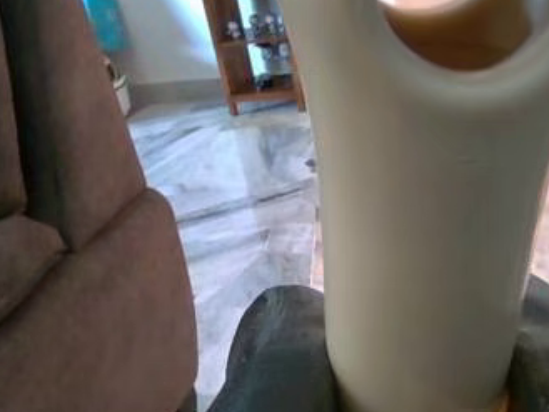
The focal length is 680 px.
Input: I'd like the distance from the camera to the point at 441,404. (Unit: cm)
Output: 6.7
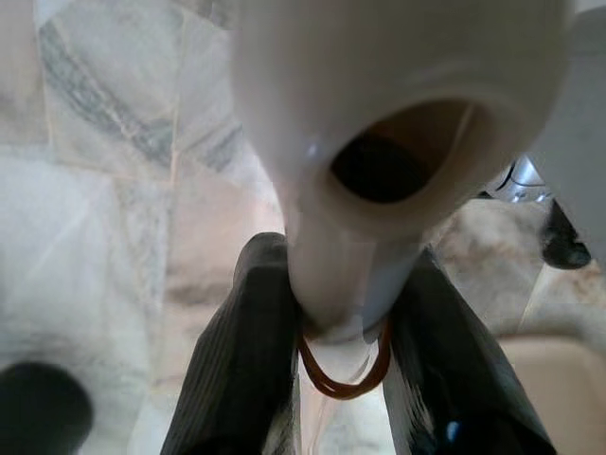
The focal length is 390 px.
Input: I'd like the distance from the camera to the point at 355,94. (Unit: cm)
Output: 6.1
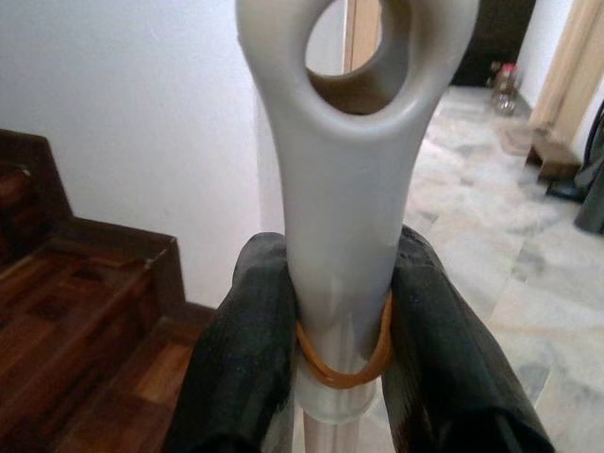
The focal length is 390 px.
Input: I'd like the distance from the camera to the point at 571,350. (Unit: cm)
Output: 104.9
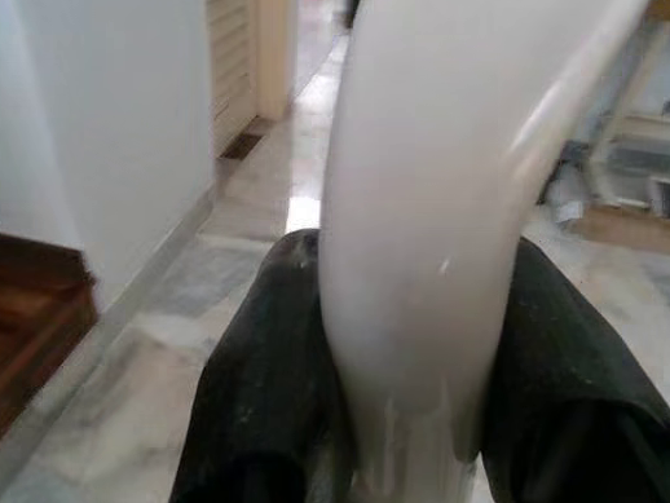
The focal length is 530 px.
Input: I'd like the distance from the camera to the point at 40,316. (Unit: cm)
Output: 87.3
